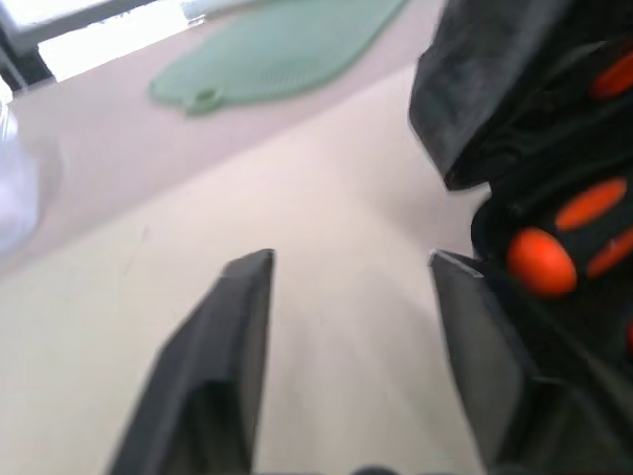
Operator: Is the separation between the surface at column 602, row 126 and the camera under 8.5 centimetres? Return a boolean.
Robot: False
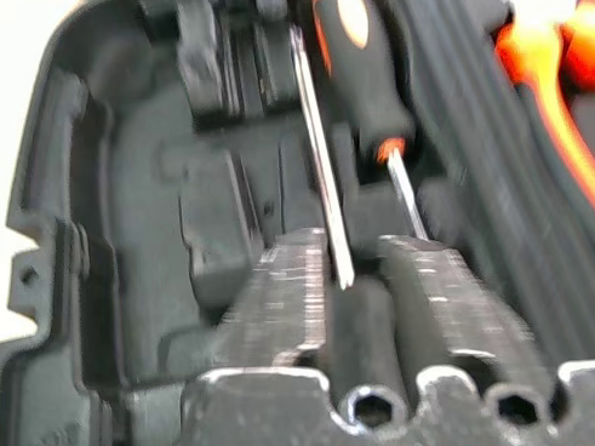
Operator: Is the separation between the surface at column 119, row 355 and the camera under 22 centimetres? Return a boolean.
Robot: True
